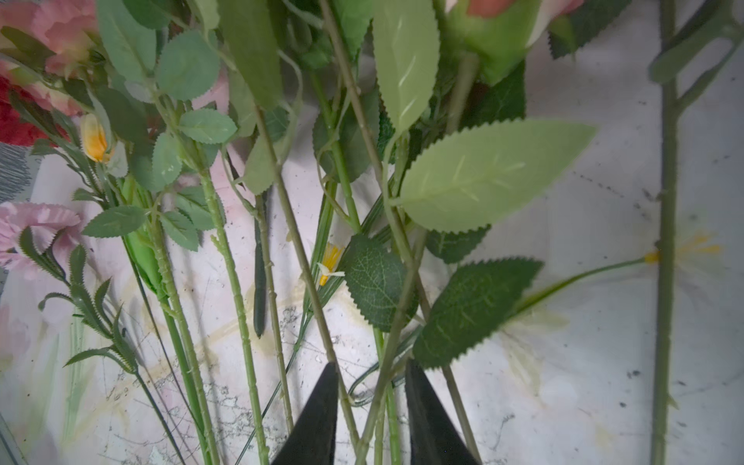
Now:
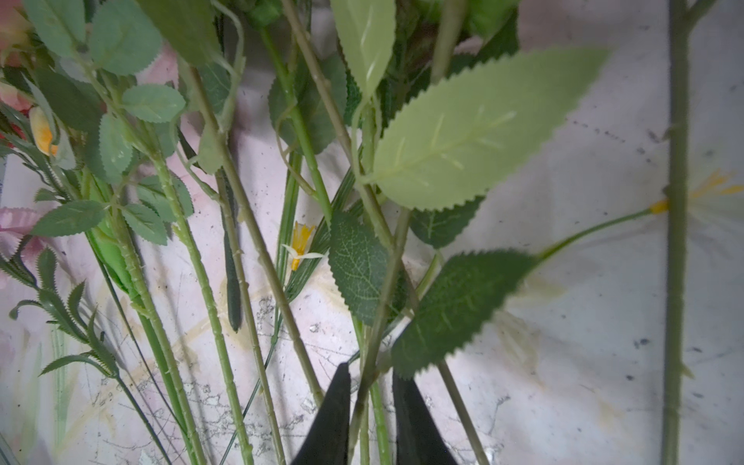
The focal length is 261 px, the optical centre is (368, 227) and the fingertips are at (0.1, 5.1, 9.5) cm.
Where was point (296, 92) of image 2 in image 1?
[339, 129]
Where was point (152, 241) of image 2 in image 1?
[184, 246]
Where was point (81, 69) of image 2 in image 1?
[148, 93]
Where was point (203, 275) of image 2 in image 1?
[236, 283]
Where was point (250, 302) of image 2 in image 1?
[277, 311]
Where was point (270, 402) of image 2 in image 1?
[289, 407]
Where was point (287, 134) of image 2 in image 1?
[326, 163]
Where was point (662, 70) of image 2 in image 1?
[656, 141]
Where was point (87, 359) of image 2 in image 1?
[108, 354]
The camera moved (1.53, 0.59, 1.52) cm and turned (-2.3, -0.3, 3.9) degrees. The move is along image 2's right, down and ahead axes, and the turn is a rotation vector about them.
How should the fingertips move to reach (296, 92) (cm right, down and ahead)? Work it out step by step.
In image 1: (339, 129)
Lens distortion: small
Without the rotation = (339, 129) rotated by (2.3, 0.3, -3.9) degrees = (333, 119)
Parallax in x = 333 - 296 = 37 px
Pixels from centre = 333 - 368 = -35 px
Depth = (focal length * move right - pixels from centre * move ahead) / parallax = (261 * 1.53 - (-35) * 1.52) / 37 = (399.33 - (-53.2)) / 37 = 452.53 / 37 = 12.2 cm
Right of the camera ≈ -3.4 cm
Down from the camera ≈ -5.9 cm
Offset = (right, down, depth) - fingertips = (-3.4, -5.9, 12.2) - (0.1, 5.1, 9.5) = (-3.5, -11.0, 2.7) cm
If I closed now, would that point be between the fingertips? no
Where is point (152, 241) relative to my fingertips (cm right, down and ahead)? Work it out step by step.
In image 1: (184, 246)
Lens distortion: small
Without the rotation = (184, 246) rotated by (2.3, 0.3, -3.9) degrees = (188, 248)
Parallax in x = 188 - 152 = 36 px
Pixels from centre = 188 - 368 = -180 px
Depth = (focal length * move right - pixels from centre * move ahead) / parallax = (261 * 1.53 - (-180) * 1.52) / 36 = (399.33 - (-273.6)) / 36 = 672.93 / 36 = 18.7 cm
Right of the camera = (x - centre x) * depth / focal length = (152 - 368) * 18.7 / 261 = -15.5 cm
Down from the camera = (y - centre y) * depth / focal length = (241 - 227) * 18.7 / 261 = 1.0 cm
Offset = (right, down, depth) - fingertips = (-15.5, 1.0, 18.7) - (0.1, 5.1, 9.5) = (-15.6, -4.1, 9.2) cm
If I closed now, would that point be between the fingertips? no
